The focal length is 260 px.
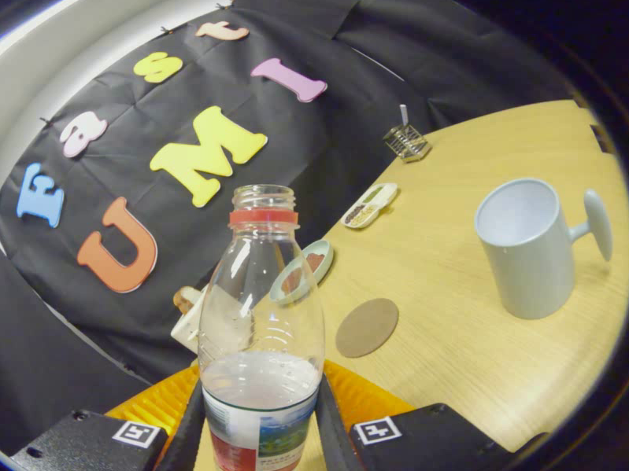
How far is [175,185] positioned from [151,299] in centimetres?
46.2

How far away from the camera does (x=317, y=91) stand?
32.89 inches

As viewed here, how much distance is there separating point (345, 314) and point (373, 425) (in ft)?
1.17

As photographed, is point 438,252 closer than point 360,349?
No

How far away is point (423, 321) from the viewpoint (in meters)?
0.28

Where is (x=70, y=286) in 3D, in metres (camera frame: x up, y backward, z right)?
(-0.198, -0.637, -0.920)

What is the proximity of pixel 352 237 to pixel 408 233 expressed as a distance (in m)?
0.21

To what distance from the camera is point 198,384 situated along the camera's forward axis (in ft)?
0.31

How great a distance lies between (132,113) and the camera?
688 millimetres

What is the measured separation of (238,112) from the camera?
0.78 m

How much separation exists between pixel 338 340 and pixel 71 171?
111.1cm

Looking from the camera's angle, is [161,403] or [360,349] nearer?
[161,403]

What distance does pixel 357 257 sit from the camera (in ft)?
1.82

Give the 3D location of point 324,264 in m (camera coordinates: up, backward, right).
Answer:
(-0.076, -0.594, 0.025)

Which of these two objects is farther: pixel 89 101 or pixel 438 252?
pixel 89 101

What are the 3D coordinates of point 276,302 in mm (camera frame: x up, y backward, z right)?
(-29, -95, -14)

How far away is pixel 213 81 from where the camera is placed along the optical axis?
29.77 inches

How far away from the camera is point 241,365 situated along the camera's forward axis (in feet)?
0.28

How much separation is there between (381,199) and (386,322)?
447 millimetres

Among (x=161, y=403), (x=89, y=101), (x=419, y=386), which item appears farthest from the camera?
(x=89, y=101)

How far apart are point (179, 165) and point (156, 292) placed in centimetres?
51.3

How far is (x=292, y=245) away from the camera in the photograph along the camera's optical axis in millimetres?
109

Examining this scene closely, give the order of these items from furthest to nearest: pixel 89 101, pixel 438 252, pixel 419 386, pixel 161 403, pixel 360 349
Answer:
pixel 89 101, pixel 438 252, pixel 360 349, pixel 419 386, pixel 161 403
